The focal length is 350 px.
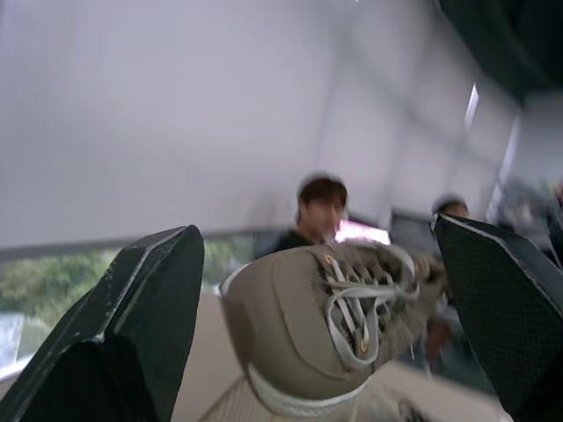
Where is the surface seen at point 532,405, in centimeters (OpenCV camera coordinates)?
(4.7, 3.6, 6.6)

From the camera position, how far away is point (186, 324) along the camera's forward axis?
84 mm

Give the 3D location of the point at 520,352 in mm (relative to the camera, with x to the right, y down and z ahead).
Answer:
(46, 27, 68)

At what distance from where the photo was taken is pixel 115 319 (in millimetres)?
59

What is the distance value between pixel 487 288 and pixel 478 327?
10mm

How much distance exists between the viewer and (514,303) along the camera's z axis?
6.9cm

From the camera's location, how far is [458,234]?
3.60 inches

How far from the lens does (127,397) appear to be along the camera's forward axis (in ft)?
0.205

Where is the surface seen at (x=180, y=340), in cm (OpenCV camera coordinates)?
(-2.3, 2.9, 8.0)

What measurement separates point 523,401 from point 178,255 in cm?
7.7

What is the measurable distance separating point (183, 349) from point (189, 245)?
0.082ft

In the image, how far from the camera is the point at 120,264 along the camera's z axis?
0.071m

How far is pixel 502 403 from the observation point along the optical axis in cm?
7.2

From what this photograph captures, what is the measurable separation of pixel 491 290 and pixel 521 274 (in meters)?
0.010

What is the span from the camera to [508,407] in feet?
0.232

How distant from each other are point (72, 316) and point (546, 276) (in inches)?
3.40

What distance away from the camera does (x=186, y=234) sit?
0.289 feet
